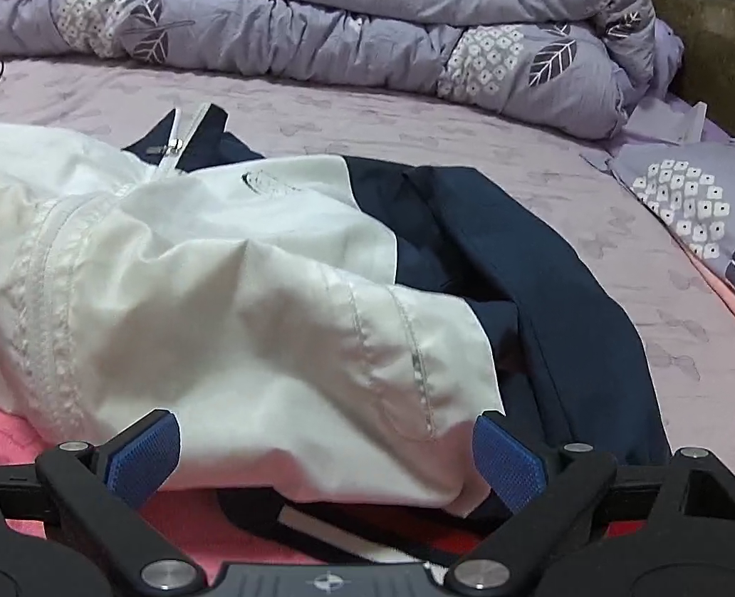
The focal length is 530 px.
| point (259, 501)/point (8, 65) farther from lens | point (8, 65) |
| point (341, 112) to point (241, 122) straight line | 15 cm |
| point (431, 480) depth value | 20 cm |
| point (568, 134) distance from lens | 82 cm |
